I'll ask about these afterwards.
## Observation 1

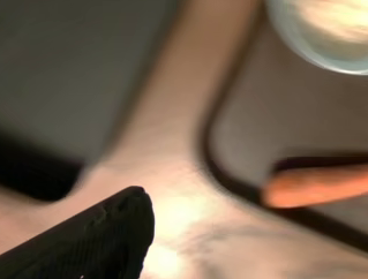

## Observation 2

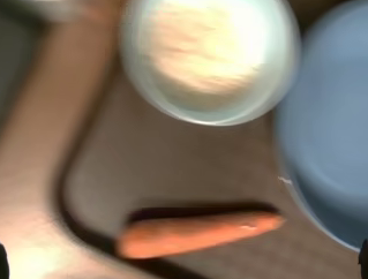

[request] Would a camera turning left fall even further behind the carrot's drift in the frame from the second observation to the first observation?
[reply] Yes.
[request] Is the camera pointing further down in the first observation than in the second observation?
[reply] Yes.
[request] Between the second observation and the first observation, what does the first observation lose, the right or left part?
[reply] Right.
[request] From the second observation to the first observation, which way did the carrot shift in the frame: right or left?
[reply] Right.
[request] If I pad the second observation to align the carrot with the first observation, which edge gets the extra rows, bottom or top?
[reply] Bottom.
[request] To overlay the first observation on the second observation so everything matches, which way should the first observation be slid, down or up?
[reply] Down.
